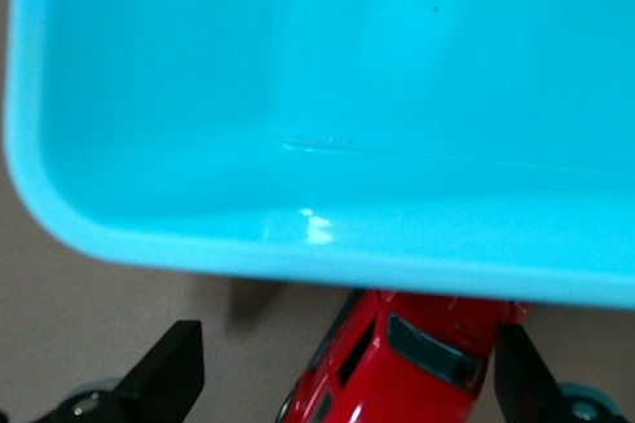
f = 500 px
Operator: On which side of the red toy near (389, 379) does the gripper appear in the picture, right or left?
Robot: left
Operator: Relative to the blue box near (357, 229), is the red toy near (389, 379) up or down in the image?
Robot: down
